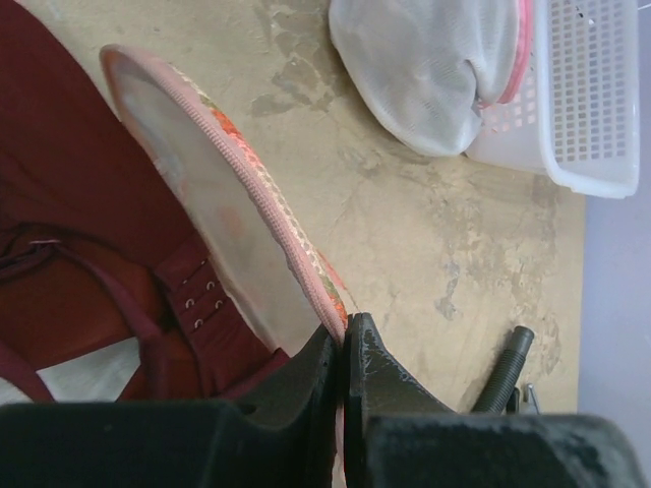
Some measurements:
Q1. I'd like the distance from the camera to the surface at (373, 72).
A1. Looks like 0.289 metres.

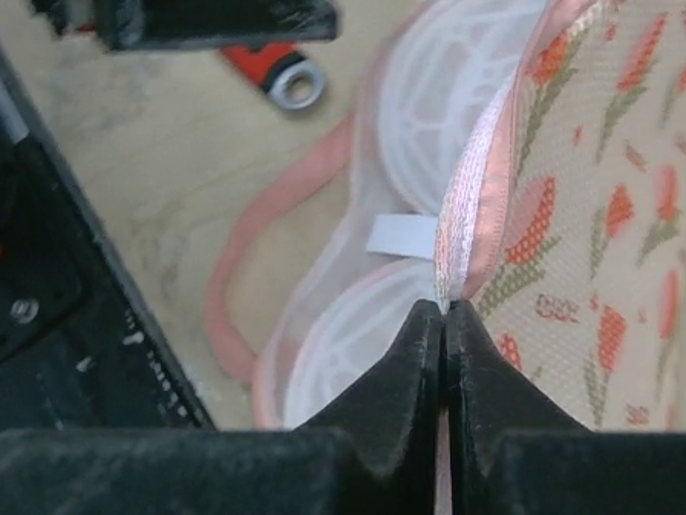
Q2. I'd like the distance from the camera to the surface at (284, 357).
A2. Looks like 0.345 metres.

